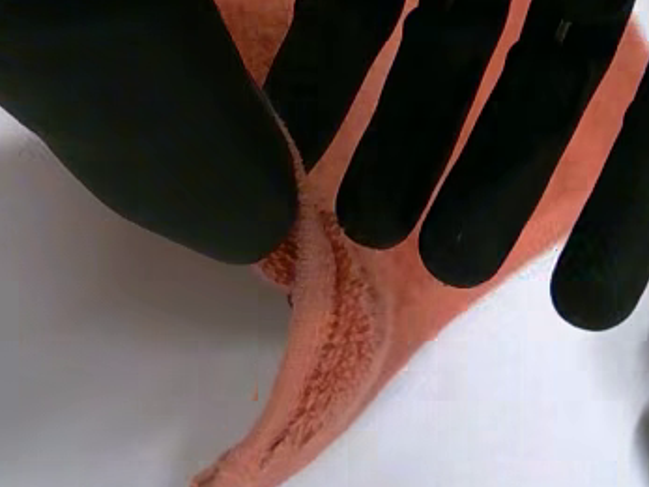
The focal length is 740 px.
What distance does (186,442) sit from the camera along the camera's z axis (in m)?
0.187

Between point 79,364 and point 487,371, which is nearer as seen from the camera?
point 79,364

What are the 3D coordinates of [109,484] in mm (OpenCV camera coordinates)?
(-51, 57, 173)

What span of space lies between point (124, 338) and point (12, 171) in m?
0.049

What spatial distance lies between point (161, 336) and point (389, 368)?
7.6 cm

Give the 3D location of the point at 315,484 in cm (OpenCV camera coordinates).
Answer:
(-0.3, 6.8, 20.5)

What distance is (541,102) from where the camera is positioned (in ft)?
0.427

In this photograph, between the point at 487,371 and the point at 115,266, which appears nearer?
the point at 115,266

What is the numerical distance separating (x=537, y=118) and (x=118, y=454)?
12.2 centimetres

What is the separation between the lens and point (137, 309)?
0.630 feet

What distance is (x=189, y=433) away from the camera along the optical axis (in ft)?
0.619

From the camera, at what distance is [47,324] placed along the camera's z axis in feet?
0.584

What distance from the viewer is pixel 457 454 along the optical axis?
0.240 m

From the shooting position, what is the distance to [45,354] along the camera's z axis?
0.175 m

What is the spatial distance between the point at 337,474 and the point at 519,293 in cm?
11.6

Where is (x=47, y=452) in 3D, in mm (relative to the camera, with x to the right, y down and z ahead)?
(-63, 48, 168)

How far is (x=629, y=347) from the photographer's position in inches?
12.61

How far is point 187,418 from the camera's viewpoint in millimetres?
190

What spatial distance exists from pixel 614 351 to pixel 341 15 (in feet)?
0.770

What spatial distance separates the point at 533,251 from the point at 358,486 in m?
0.133
